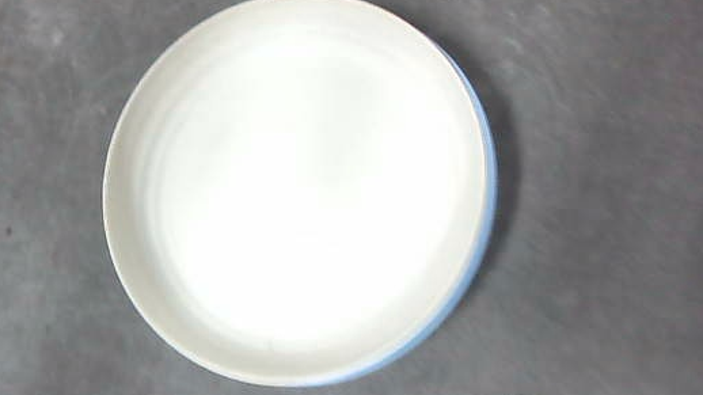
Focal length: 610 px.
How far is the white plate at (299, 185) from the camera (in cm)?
34.9
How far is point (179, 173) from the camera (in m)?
0.361
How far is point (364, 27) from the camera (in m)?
0.324
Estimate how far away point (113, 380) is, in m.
0.372
